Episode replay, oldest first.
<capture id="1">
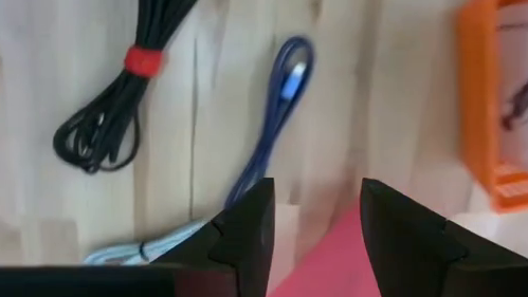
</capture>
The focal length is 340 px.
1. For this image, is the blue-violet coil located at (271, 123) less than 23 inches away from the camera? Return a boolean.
true
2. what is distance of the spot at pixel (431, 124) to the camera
It's 10.1 inches away.
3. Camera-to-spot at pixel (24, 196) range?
That's 11.0 inches.
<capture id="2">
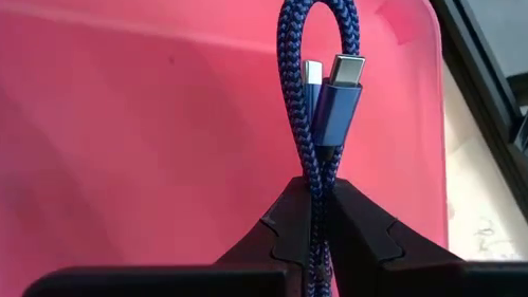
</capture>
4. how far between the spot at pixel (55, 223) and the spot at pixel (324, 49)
That's roughly 5.9 inches.
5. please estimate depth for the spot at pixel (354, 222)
Its depth is about 2.9 inches.
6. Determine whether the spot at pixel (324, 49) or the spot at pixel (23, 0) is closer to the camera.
That would be the spot at pixel (23, 0).
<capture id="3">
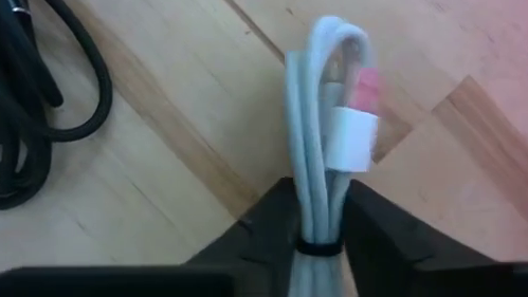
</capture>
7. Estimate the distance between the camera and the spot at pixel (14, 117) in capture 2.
5.4 inches or so.
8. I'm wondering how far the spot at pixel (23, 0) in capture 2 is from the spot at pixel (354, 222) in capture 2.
I get 6.0 inches.
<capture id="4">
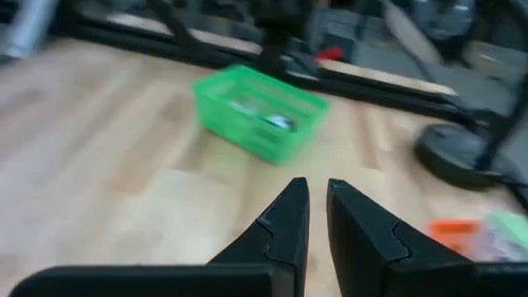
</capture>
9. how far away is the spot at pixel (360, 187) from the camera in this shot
Looks like 16.0 inches.
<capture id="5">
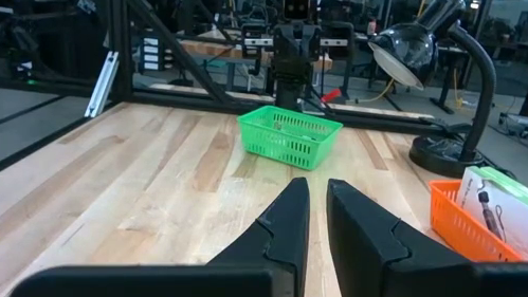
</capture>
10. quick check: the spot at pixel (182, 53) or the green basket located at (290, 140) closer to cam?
Should be the green basket located at (290, 140).
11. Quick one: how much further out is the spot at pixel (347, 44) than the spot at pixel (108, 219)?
Estimated 7.1 inches.
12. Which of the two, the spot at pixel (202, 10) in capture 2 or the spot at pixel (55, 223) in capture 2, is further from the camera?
I'd go with the spot at pixel (202, 10) in capture 2.
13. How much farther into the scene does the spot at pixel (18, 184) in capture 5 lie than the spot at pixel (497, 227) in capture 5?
Roughly 3.8 inches farther from the camera.
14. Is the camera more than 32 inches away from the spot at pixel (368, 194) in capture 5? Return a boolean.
false
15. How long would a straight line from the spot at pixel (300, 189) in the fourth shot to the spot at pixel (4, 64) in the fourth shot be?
approx 22.6 inches
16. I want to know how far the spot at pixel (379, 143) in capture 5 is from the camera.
About 26.6 inches.
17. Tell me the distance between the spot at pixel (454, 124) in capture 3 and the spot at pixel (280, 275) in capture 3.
Estimated: 3.0 inches.
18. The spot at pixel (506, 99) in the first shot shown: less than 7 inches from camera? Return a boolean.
false
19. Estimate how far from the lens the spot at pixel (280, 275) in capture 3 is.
Roughly 2.8 inches from the viewpoint.
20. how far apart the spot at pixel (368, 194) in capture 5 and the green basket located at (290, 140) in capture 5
roughly 5.5 inches
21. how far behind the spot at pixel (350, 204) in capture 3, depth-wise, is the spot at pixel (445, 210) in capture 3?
Approximately 0.8 inches.
